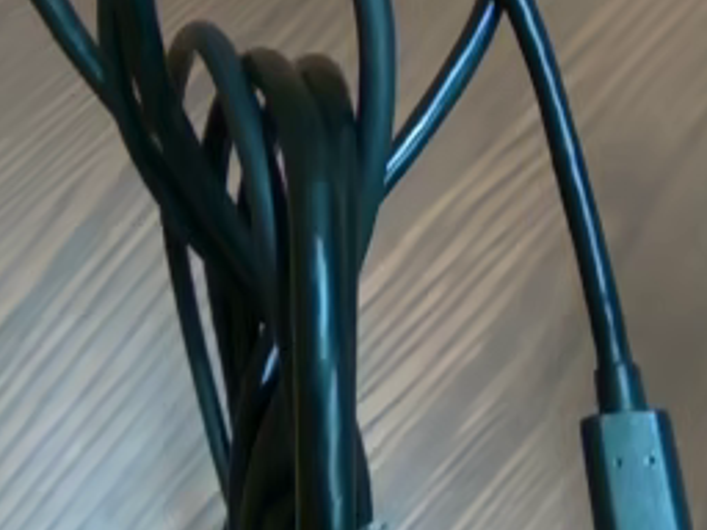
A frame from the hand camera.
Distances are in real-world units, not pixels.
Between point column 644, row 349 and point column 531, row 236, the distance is 6.9 cm.
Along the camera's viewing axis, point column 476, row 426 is 35.8 cm out.
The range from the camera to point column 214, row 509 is 32.7 cm.
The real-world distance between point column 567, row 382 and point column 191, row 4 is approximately 24.1 cm.
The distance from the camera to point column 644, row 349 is 38.5 cm.
